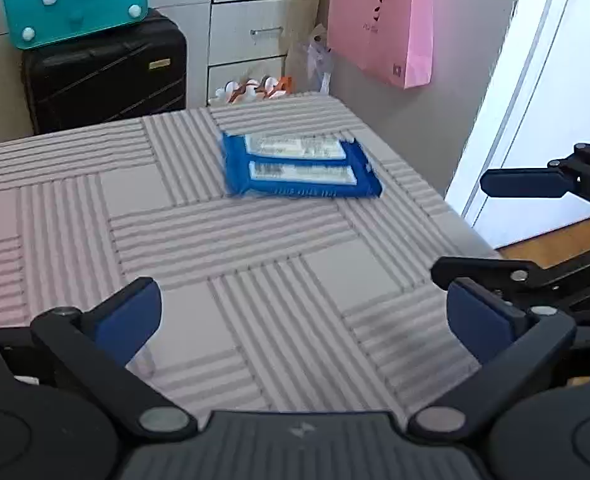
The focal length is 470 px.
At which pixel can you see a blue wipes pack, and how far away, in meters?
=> 300,167, 0.396m
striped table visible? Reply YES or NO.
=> YES
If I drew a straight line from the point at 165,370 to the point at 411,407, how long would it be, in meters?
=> Around 0.147m.
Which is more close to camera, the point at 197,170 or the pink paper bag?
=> The point at 197,170 is nearer the lens.
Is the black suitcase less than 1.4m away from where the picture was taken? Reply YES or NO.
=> YES
